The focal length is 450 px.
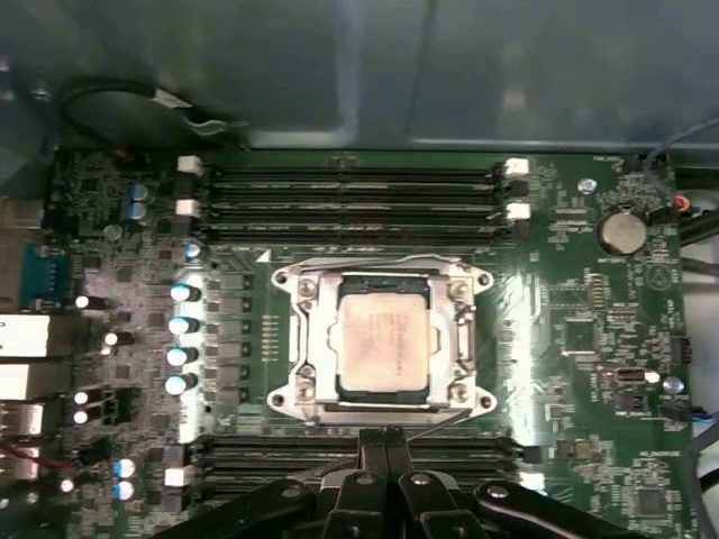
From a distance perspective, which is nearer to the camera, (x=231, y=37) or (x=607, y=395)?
(x=231, y=37)

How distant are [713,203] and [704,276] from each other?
3.9cm

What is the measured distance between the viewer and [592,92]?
165 millimetres

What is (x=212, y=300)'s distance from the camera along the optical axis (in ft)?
0.679

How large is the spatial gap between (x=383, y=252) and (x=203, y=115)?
9.9 centimetres

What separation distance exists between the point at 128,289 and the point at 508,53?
7.33 inches

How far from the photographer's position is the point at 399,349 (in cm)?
19.7

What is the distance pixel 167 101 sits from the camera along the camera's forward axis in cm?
17.4

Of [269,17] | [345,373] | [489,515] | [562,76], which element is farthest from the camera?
[345,373]

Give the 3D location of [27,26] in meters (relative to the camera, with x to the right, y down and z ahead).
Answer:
(-0.099, -0.074, 0.132)

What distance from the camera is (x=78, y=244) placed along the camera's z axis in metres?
0.210

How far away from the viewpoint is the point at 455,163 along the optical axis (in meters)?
0.213

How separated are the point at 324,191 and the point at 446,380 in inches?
4.05

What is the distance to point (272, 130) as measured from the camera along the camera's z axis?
8.17 inches

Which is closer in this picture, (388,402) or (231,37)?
(231,37)

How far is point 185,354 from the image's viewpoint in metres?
0.197

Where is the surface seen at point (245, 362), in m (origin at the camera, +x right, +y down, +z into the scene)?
(-0.051, 0.040, 0.204)

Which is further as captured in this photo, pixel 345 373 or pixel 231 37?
pixel 345 373

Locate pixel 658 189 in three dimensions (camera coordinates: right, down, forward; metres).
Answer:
(0.137, -0.038, 0.200)

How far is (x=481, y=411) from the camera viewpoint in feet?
0.660

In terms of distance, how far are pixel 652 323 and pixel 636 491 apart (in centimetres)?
7.6

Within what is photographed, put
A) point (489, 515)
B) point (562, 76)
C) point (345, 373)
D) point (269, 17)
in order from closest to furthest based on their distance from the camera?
point (489, 515) → point (269, 17) → point (562, 76) → point (345, 373)

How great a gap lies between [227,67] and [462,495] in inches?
6.07
